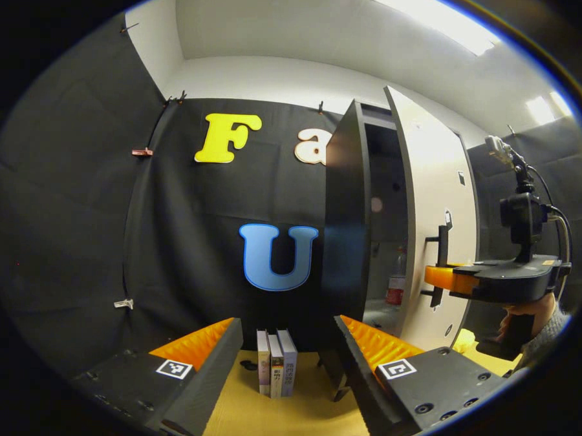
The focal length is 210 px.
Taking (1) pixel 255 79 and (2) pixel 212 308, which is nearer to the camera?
(2) pixel 212 308

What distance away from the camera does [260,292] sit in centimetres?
80.0

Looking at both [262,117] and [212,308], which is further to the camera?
[262,117]

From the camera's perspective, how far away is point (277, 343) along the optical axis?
1.625 feet

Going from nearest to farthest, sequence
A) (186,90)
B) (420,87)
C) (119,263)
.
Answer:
(119,263) → (186,90) → (420,87)

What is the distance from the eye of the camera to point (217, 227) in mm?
807

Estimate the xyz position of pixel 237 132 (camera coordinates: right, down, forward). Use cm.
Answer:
(-26.2, -47.7, 91.2)

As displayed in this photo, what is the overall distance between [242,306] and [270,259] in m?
0.260

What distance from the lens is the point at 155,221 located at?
755 millimetres

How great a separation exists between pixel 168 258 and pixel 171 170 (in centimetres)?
44.3

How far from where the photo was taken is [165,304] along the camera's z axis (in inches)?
28.09

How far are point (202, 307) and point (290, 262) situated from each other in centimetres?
44.4

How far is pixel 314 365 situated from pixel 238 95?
1642mm

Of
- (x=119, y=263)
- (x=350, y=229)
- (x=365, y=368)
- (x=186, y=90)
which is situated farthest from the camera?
(x=186, y=90)

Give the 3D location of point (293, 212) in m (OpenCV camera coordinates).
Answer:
(0.010, -0.025, 0.883)

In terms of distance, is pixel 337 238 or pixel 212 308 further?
pixel 212 308

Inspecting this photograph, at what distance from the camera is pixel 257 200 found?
86.4 centimetres

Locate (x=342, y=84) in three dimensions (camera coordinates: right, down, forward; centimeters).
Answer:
(40.4, -117.6, 124.9)

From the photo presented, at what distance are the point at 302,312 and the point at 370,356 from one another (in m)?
0.828

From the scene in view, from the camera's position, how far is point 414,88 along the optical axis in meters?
1.279

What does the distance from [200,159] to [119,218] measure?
1.551 feet

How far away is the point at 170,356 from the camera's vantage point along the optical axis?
0.075m

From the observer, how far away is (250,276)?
2.622ft
